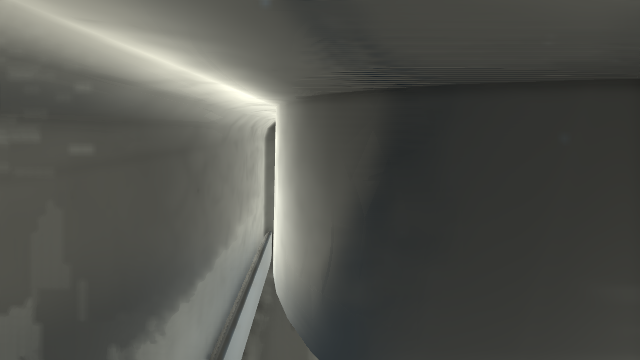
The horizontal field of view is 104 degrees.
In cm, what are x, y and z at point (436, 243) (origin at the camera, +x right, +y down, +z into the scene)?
(3.7, 2.0, 7.9)

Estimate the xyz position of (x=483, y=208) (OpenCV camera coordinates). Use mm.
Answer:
(47, 8, 71)

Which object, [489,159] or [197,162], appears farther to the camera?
[197,162]

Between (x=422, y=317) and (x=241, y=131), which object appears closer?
(x=422, y=317)

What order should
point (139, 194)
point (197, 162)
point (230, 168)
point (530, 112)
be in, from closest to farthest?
1. point (530, 112)
2. point (139, 194)
3. point (197, 162)
4. point (230, 168)

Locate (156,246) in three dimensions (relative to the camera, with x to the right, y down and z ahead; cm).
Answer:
(-7.9, 3.2, 12.1)

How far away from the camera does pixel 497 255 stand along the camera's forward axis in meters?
0.071

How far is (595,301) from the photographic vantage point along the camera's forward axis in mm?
64

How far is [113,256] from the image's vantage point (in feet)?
0.308

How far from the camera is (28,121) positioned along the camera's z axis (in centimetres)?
6.0

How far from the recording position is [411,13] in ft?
0.100

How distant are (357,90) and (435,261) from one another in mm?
63

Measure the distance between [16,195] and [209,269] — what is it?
14.3cm

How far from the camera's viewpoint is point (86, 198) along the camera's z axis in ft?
0.267

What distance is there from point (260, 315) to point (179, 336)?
0.621 feet

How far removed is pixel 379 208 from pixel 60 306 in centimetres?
10.3

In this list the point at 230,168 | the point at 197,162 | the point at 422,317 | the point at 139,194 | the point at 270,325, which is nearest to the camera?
the point at 422,317

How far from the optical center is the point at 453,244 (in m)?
0.077

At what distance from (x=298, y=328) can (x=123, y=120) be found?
128mm

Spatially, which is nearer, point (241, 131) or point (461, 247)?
point (461, 247)

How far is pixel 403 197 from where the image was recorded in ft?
0.275

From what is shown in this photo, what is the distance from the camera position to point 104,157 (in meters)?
0.087
